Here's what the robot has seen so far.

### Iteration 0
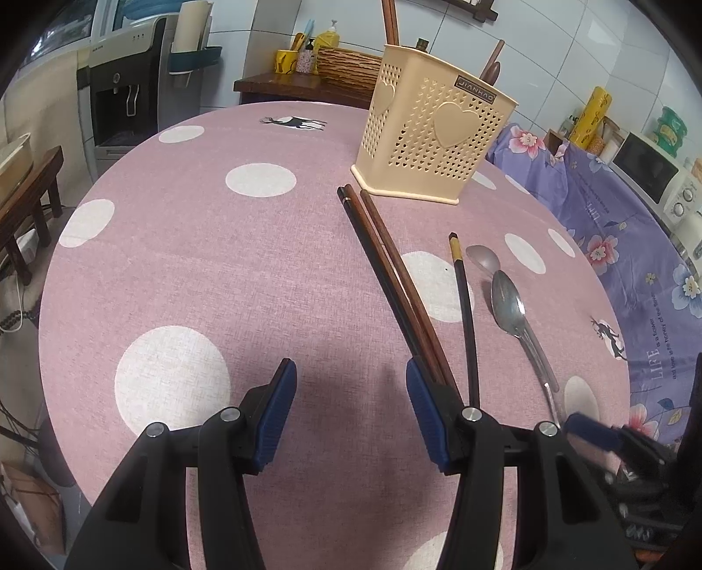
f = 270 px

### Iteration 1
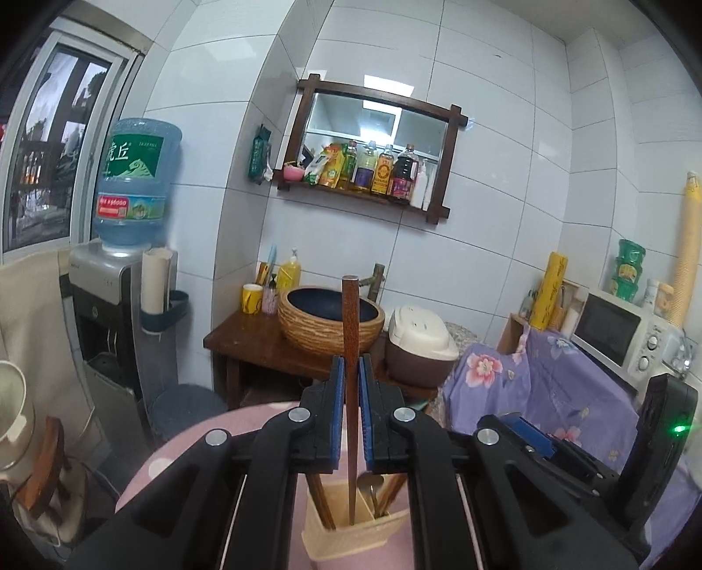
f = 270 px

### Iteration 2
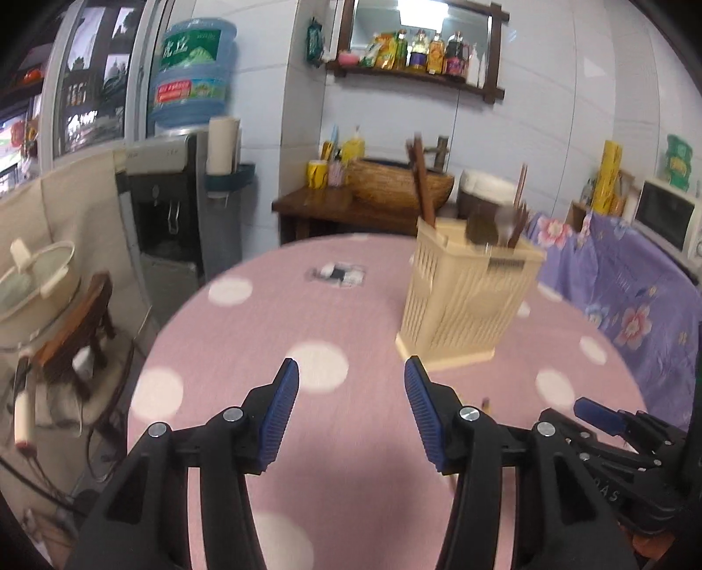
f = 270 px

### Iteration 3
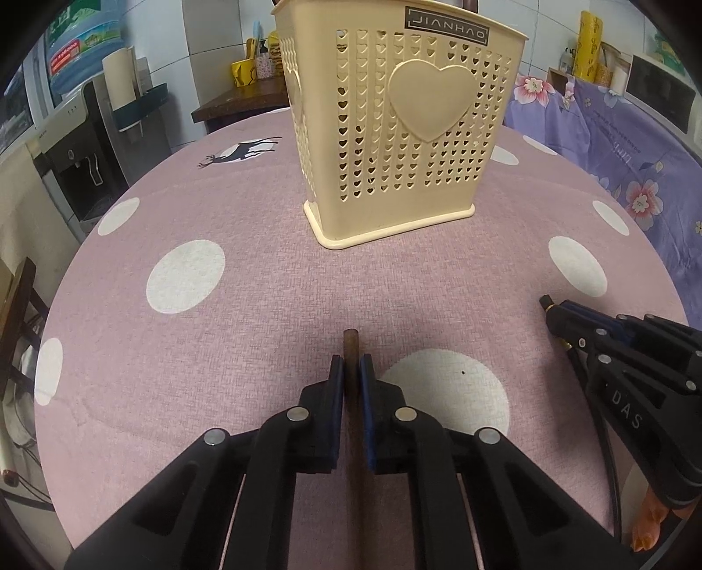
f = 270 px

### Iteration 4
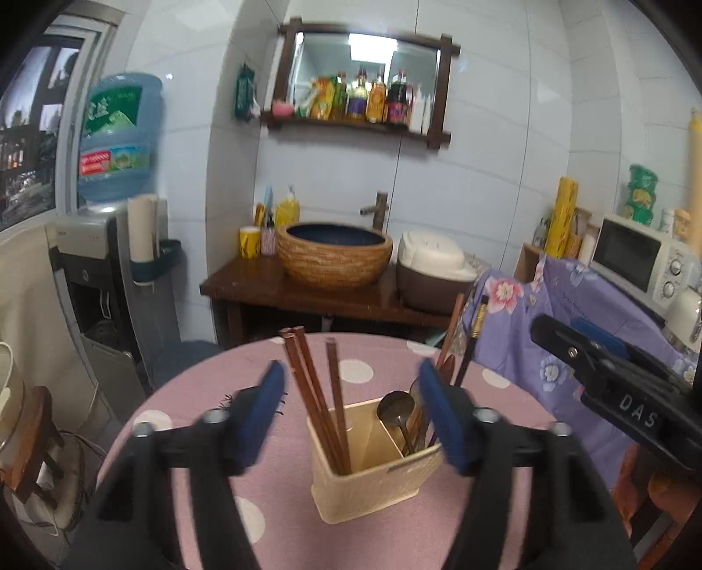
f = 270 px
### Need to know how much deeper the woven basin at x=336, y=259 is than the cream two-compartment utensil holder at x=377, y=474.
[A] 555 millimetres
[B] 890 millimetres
A

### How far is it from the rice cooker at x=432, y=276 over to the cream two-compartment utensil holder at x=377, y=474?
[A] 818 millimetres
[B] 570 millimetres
B

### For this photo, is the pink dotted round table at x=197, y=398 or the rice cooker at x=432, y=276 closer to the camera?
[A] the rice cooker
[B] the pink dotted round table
B

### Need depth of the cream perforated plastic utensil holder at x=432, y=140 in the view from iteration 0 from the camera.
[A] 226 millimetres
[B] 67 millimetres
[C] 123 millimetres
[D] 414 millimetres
A

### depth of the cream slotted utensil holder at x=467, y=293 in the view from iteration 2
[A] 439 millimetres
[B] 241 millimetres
B

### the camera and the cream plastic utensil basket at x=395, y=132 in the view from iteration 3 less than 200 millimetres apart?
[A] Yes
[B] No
A

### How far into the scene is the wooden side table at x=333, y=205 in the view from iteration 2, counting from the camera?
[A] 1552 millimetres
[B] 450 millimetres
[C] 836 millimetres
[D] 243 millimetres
C

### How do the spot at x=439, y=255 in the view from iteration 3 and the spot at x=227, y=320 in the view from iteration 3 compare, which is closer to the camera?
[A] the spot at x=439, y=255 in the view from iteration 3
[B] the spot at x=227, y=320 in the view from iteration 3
B

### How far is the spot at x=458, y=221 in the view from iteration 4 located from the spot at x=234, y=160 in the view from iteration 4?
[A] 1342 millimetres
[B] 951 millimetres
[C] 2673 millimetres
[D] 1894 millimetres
B

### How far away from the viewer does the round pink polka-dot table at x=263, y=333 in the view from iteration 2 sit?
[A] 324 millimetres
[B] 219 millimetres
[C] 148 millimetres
A

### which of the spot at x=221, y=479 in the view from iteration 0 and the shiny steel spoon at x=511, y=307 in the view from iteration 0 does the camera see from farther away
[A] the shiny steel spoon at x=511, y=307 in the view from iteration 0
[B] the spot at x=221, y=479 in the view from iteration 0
A

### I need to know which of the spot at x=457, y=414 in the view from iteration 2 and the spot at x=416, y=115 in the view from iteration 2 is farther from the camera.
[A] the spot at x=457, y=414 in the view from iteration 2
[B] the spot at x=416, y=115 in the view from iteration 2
B

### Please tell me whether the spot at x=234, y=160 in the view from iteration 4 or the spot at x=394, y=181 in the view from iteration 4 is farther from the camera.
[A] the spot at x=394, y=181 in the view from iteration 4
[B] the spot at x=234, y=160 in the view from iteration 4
A

